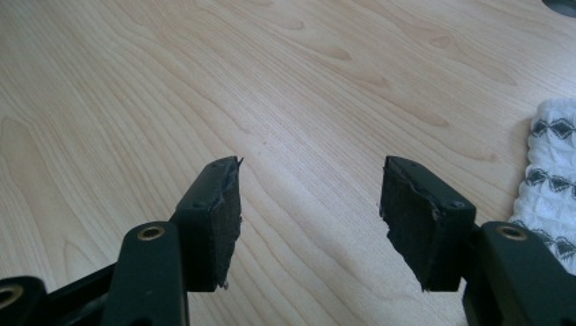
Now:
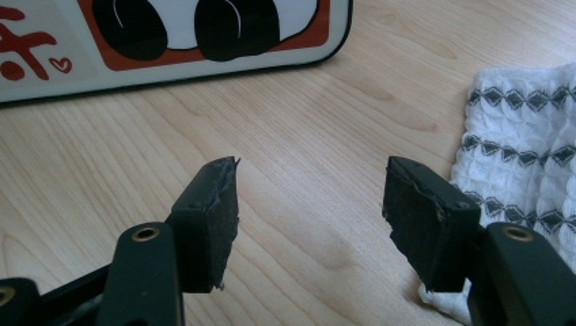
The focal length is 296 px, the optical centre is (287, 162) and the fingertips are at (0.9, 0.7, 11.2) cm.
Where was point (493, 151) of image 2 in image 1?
[563, 187]
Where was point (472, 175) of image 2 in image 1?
[539, 212]
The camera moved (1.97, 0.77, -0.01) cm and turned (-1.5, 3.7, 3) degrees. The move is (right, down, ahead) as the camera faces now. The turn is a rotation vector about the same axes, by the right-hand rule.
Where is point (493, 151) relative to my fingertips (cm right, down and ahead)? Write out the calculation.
Match in image 1: (563, 187)
Lens distortion: small
With the camera's turn undone = (563, 187) rotated by (1.5, -3.7, -3) degrees = (530, 165)
Parallax in x = 530 - 493 = 37 px
Pixels from centre = 530 - 287 = 243 px
Depth = (focal length * move right - pixels from centre * move ahead) / parallax = (296 * 1.97 - 243 * (-0.01)) / 37 = (583.12 - (-2.43)) / 37 = 585.55 / 37 = 15.8 cm
Right of the camera = (x - centre x) * depth / focal length = (493 - 287) * 15.8 / 296 = 11.0 cm
Down from the camera = (y - centre y) * depth / focal length = (151 - 162) * 15.8 / 296 = -0.6 cm
From the fingertips = (right, down, depth) - fingertips = (11.0, -0.6, 15.8) - (0.9, 0.7, 11.2) = (10.1, -1.3, 4.6) cm
If I closed now, would that point be between the fingertips? no
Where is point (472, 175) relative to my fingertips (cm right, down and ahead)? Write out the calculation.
Match in image 1: (539, 212)
Lens distortion: small
With the camera's turn undone = (539, 212) rotated by (1.5, -3.7, -3) degrees = (509, 190)
Parallax in x = 509 - 472 = 37 px
Pixels from centre = 509 - 287 = 222 px
Depth = (focal length * move right - pixels from centre * move ahead) / parallax = (296 * 1.97 - 222 * (-0.01)) / 37 = (583.12 - (-2.22)) / 37 = 585.34 / 37 = 15.8 cm
Right of the camera = (x - centre x) * depth / focal length = (472 - 287) * 15.8 / 296 = 9.9 cm
Down from the camera = (y - centre y) * depth / focal length = (175 - 162) * 15.8 / 296 = 0.7 cm
From the fingertips = (right, down, depth) - fingertips = (9.9, 0.7, 15.8) - (0.9, 0.7, 11.2) = (9.0, 0.0, 4.6) cm
If I closed now, would that point be between the fingertips? no
